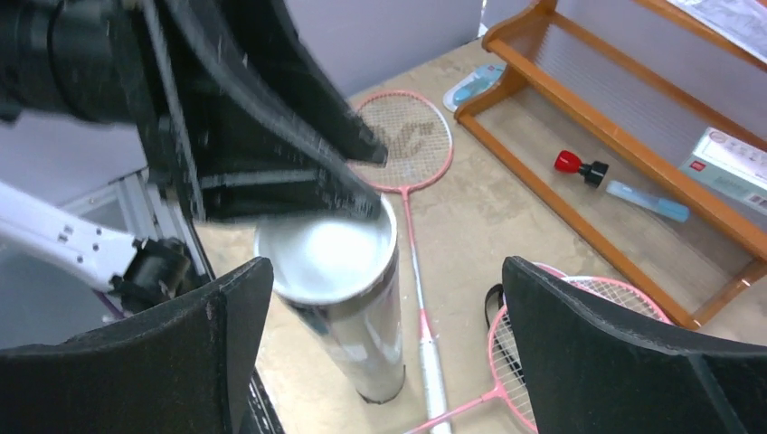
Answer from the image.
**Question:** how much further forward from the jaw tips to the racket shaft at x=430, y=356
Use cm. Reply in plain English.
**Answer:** About 10 centimeters, forward only.

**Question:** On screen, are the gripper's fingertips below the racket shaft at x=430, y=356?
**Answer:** No.

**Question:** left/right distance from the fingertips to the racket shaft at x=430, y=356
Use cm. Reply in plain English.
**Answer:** 5 centimeters right, approximately.

